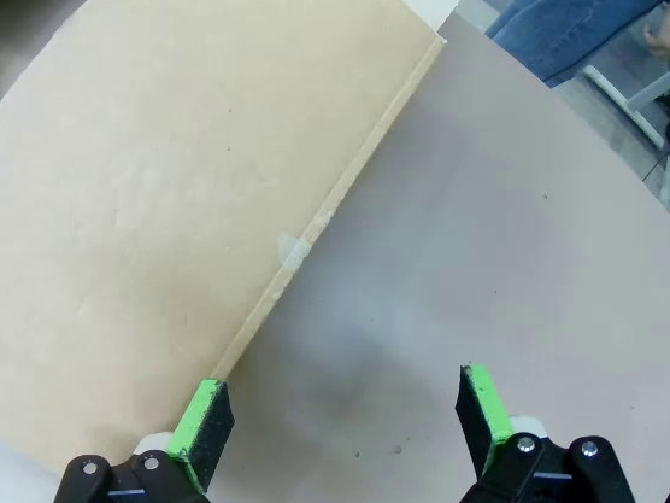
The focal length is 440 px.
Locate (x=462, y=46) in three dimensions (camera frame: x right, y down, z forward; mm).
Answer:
(102, -164, 313)

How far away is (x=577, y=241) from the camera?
0.299 meters

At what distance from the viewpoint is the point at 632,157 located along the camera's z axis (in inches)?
51.50

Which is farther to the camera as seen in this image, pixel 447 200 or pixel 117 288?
pixel 447 200

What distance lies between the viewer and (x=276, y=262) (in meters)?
0.155

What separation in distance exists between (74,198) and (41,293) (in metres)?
0.034

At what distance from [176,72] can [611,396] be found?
356 millimetres

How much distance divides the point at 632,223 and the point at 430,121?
20.0cm

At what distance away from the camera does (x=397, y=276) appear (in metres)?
0.271

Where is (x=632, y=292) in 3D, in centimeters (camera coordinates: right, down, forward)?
(24.6, 3.3, 30.2)

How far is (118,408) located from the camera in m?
0.133

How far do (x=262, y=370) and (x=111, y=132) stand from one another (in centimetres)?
16.5

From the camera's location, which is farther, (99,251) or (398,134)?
(398,134)

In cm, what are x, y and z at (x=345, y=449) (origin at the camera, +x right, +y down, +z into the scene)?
(0.7, 12.0, 24.7)

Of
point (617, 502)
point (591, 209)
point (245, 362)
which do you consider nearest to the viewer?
point (617, 502)

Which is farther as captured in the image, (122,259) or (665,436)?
(665,436)

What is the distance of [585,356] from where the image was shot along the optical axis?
28.4 centimetres

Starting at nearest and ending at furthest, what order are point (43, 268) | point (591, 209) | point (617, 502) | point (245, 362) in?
point (617, 502)
point (43, 268)
point (245, 362)
point (591, 209)

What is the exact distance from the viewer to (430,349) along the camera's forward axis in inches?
10.49

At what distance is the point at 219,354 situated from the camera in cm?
14.7

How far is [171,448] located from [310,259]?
0.176 meters

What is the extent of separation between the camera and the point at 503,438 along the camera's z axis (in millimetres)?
98

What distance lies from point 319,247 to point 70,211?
0.162 meters
